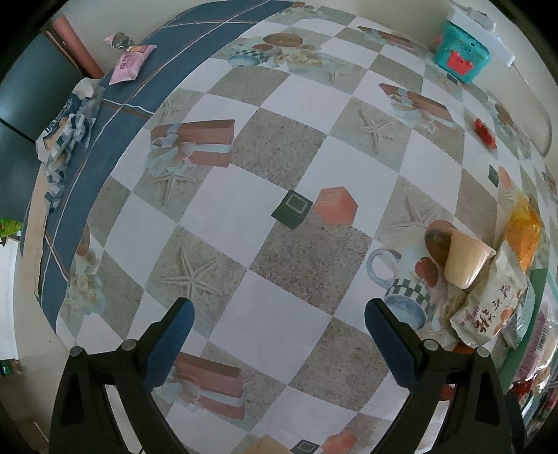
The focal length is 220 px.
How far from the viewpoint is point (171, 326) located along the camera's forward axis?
0.081m

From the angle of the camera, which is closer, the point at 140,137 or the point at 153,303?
the point at 153,303

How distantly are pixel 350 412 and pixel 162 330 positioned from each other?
15.3 centimetres

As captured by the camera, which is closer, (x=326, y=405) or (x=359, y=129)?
(x=326, y=405)

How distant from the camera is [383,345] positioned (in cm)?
8.4

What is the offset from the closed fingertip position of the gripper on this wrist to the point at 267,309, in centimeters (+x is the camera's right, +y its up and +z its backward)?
(-0.7, -1.2, -1.0)

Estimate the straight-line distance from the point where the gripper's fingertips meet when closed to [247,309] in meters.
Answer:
0.027

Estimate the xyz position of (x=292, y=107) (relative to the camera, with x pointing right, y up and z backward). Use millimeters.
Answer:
(13, 117, -164)

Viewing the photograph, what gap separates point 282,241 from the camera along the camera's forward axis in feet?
0.482

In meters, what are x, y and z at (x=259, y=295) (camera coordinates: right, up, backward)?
(-0.012, -0.038, -0.142)

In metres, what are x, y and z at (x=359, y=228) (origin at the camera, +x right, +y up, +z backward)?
(0.058, 0.008, -0.145)

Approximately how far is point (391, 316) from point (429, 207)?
11.2 centimetres

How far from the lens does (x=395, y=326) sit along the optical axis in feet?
0.261

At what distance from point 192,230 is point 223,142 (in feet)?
0.254

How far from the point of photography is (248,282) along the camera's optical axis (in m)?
0.144

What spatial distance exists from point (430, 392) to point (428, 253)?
126 mm

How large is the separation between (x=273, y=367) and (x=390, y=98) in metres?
0.266

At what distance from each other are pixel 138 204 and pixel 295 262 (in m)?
0.144

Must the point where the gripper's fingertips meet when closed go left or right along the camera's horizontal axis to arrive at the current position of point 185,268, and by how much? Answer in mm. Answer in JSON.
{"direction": "left", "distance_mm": 68}

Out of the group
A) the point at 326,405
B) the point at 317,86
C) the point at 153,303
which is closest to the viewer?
the point at 326,405

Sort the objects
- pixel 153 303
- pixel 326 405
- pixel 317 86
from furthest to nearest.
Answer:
pixel 317 86 > pixel 153 303 > pixel 326 405

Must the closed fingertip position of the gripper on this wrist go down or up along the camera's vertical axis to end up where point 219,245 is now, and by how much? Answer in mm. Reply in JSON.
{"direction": "up", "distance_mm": 31}

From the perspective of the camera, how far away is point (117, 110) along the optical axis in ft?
0.607

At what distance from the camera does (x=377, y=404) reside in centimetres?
12.1

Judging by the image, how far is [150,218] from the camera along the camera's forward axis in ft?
0.512

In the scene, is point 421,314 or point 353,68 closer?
point 421,314

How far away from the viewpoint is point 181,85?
18.1 centimetres
